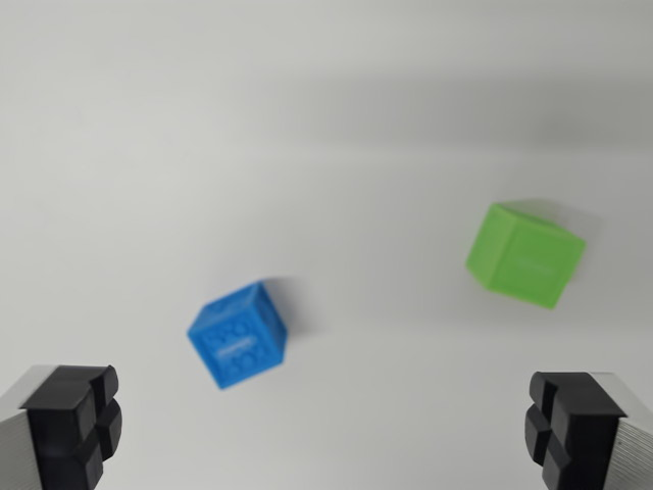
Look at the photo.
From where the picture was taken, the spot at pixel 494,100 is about 38.8cm away.
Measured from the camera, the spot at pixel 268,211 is 40.9cm away.
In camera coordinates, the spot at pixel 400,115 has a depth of 39.1cm.
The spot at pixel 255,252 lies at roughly 41.8cm from the camera.
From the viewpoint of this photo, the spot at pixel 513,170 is 40.2cm away.
